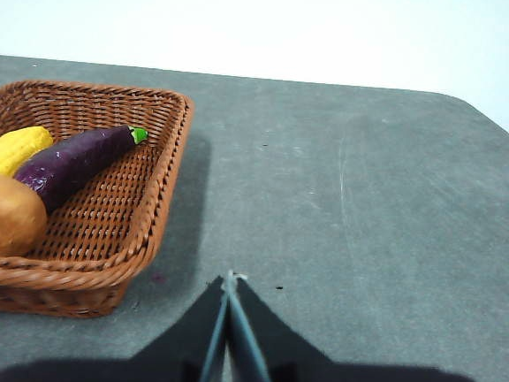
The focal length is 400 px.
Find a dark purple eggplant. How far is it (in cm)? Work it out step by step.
Pixel: (58, 171)
Edges: (68, 139), (96, 174)
Span in the image = √((96 − 68)² + (174 − 139)²) = 45 px
True span ≈ 3.7 cm
Depth = focal length × true span ÷ span in the image = 400 × 3.7 ÷ 45 = 32.9 cm
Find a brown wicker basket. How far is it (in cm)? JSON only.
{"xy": [103, 237], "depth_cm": 30.8}
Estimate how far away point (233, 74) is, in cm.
71.6
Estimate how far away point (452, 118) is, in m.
0.644
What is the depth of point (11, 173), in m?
0.307
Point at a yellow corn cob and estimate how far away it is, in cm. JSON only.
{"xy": [1, 157], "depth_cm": 31.2}
